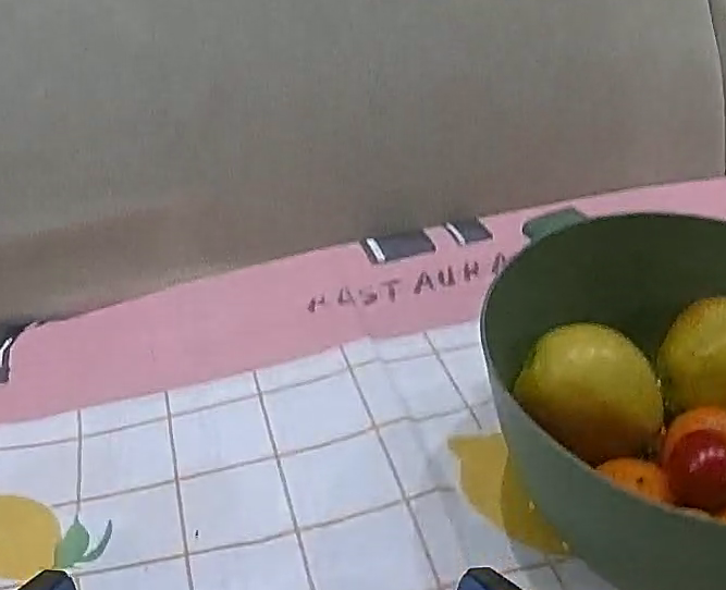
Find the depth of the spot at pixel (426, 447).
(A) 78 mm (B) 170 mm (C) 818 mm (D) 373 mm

(D) 373 mm

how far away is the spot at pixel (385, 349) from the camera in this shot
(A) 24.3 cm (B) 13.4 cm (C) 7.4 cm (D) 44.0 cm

(D) 44.0 cm

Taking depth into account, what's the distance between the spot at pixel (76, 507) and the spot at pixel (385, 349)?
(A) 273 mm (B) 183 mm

(B) 183 mm

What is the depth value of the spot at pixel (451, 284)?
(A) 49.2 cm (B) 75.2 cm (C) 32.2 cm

(A) 49.2 cm

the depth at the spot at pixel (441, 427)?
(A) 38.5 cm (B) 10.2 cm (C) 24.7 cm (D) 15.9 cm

(A) 38.5 cm

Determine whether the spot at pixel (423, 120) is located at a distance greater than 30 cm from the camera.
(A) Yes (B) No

(A) Yes

